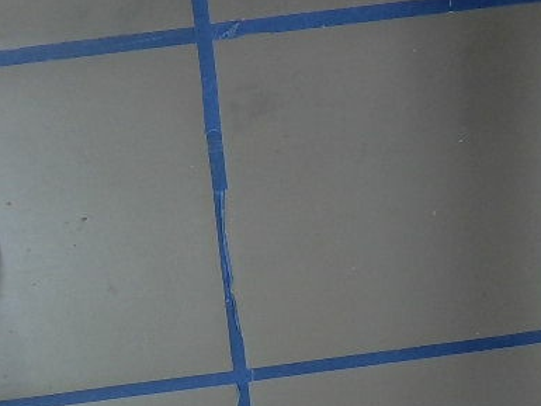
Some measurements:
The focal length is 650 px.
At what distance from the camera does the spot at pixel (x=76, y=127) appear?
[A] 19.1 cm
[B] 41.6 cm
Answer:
[B] 41.6 cm
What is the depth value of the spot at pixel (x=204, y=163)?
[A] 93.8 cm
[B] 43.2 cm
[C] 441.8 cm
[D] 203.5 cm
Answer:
[B] 43.2 cm
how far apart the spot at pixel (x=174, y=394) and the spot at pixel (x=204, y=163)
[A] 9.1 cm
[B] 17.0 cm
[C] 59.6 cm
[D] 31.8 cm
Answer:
[B] 17.0 cm
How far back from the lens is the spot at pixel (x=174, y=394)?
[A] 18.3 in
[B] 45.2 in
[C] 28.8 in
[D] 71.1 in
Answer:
[A] 18.3 in
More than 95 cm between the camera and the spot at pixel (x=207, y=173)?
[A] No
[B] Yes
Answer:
[A] No
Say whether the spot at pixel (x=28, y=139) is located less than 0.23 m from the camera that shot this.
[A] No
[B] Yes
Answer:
[A] No
